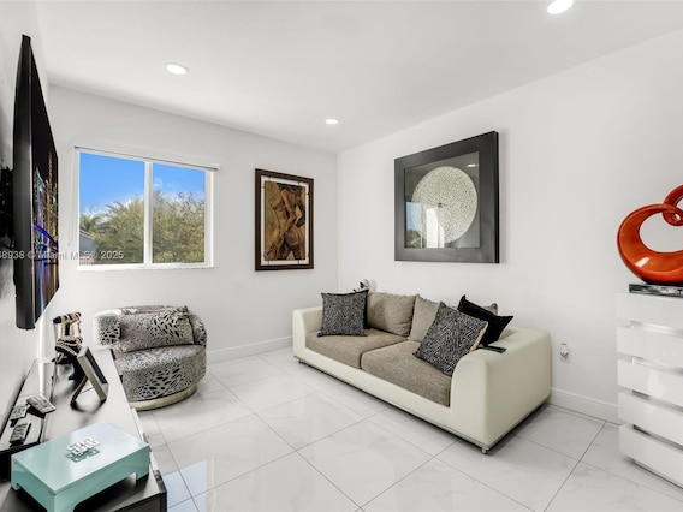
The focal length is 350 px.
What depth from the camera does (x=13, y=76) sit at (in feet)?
4.89

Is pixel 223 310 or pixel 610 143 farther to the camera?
pixel 223 310

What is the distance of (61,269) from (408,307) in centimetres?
309

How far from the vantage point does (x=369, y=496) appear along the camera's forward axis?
5.76 ft

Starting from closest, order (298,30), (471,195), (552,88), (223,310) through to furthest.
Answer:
1. (298,30)
2. (552,88)
3. (471,195)
4. (223,310)

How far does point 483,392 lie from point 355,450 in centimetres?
86

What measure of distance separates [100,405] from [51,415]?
0.52 ft

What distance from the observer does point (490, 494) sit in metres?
1.74

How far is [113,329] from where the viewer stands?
9.43ft

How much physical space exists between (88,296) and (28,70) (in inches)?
101

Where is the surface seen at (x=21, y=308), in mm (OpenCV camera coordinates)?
(-926, 151, 1050)

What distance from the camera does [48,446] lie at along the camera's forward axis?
3.46 ft

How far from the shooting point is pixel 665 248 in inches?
84.4

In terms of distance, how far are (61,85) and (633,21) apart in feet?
13.7

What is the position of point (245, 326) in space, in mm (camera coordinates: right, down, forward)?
(-1088, 807, 4058)

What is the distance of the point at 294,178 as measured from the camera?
4.43 meters

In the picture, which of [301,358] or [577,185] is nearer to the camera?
[577,185]

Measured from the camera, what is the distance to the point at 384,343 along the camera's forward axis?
3198mm

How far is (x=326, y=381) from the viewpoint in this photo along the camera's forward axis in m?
3.30

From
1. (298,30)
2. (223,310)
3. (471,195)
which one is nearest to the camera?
(298,30)

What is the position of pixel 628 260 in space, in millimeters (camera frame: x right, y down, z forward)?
(1591, 23, 1875)

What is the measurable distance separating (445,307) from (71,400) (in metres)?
2.37
